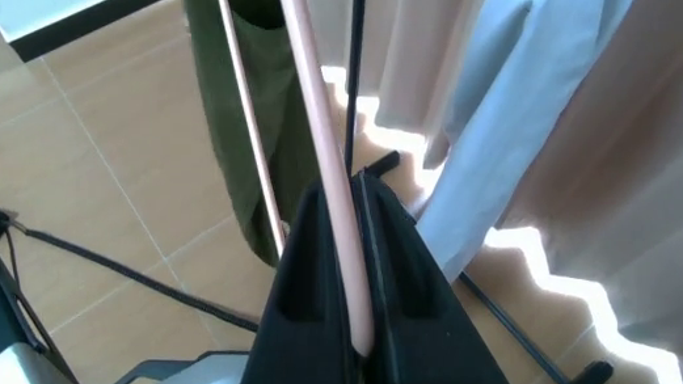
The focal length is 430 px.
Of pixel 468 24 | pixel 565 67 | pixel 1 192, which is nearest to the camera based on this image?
pixel 565 67

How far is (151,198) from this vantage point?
1239 mm

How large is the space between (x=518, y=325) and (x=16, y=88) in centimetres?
177.5

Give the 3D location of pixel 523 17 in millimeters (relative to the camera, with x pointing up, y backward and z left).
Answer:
(112, -284, -116)

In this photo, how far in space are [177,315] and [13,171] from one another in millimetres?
769

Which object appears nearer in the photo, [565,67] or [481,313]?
[565,67]

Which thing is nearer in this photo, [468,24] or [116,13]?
[468,24]

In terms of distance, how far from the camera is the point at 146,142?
133.5 cm

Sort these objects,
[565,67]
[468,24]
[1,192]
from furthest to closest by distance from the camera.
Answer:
[1,192] > [468,24] > [565,67]

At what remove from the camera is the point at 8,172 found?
1.289 meters

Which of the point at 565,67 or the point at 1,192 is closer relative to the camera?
the point at 565,67

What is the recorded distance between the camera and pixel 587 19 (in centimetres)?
26.9

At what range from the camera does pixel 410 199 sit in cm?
119.9

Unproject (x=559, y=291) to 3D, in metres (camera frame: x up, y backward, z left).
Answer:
(-0.238, -1.043, -0.516)

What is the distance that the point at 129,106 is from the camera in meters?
1.405

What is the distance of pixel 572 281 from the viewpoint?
1.051 metres

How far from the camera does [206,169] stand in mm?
1281

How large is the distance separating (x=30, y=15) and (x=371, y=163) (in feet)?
4.562

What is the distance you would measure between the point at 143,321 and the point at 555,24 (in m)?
1.106

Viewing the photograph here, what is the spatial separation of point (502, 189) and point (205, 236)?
94.8cm

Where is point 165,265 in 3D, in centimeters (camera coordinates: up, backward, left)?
(-20.1, -113.5, 48.1)

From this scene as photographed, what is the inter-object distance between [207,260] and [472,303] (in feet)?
2.271

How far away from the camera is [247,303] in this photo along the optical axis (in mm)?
1081
